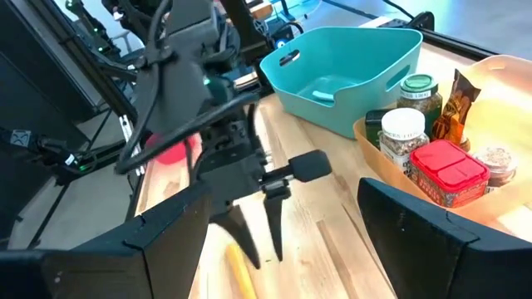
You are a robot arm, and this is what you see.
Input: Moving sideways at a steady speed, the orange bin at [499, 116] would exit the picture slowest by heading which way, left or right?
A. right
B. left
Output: B. left
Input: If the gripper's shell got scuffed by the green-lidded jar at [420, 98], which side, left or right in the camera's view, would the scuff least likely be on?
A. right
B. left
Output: B. left
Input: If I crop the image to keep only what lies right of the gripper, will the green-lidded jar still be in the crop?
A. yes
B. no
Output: A. yes
